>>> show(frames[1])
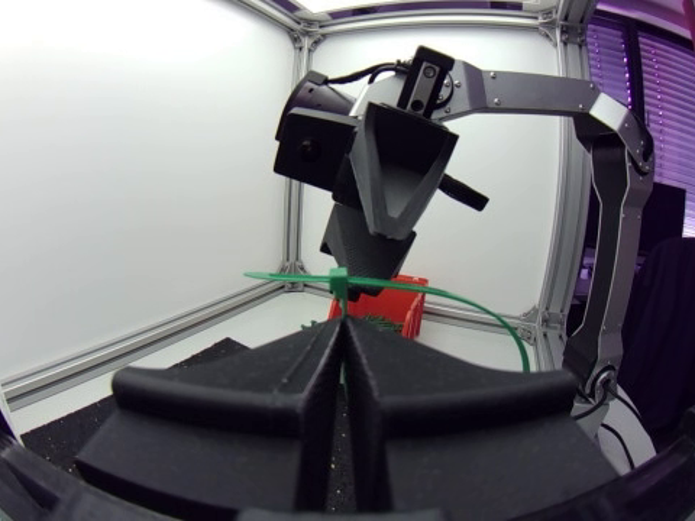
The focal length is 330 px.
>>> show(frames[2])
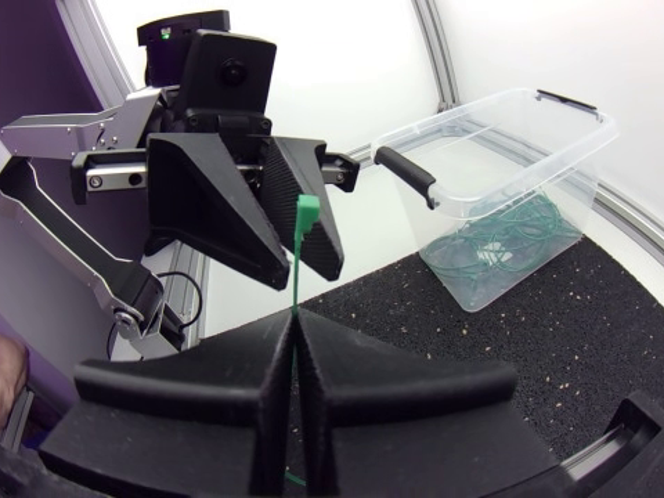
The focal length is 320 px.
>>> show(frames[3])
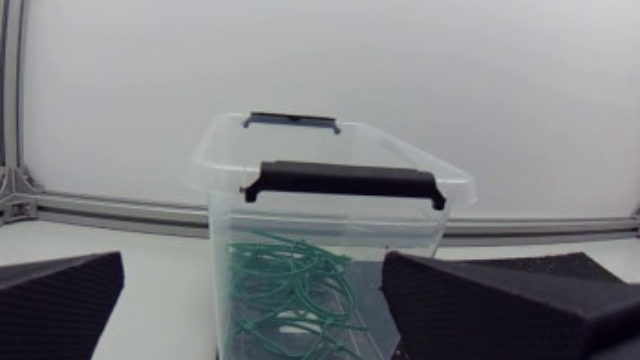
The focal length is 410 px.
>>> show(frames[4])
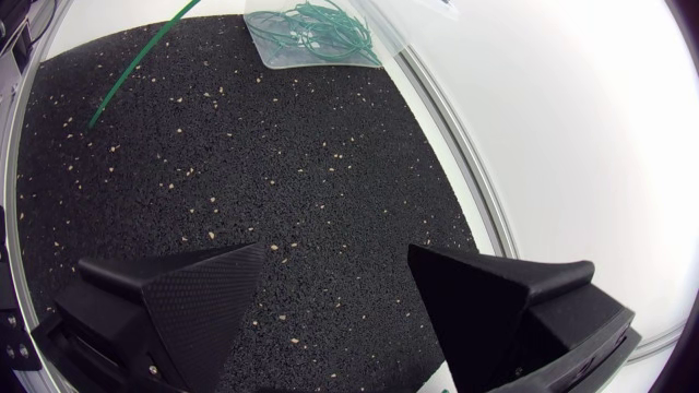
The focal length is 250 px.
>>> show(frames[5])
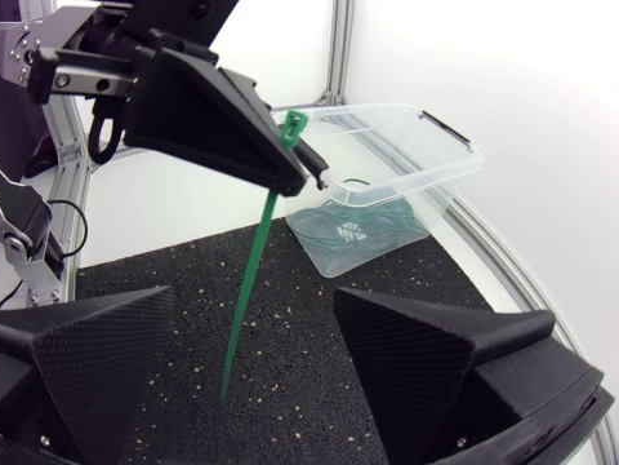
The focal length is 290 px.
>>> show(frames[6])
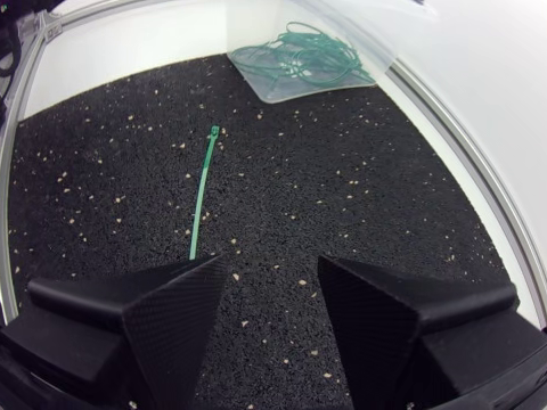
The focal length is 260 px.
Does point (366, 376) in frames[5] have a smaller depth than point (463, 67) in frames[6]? Yes
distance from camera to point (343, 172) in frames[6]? 11.5 inches
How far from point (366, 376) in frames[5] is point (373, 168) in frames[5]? 19.4 inches
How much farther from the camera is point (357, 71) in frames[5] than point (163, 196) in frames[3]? 3.9 inches
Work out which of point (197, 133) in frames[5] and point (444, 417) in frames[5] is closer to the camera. Point (444, 417) in frames[5]
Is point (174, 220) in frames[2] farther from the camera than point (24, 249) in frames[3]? No
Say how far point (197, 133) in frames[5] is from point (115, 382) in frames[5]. 4.0 inches
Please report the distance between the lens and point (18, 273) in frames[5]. 9.6 inches
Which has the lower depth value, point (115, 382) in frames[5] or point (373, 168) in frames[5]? Point (115, 382) in frames[5]
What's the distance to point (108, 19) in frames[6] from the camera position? 15.5 inches
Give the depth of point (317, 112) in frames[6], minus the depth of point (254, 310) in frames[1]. -18.3 inches
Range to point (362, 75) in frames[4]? 14.9 inches
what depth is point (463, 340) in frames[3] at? 2.9 inches
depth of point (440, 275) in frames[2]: 15.2 inches
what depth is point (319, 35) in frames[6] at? 9.8 inches
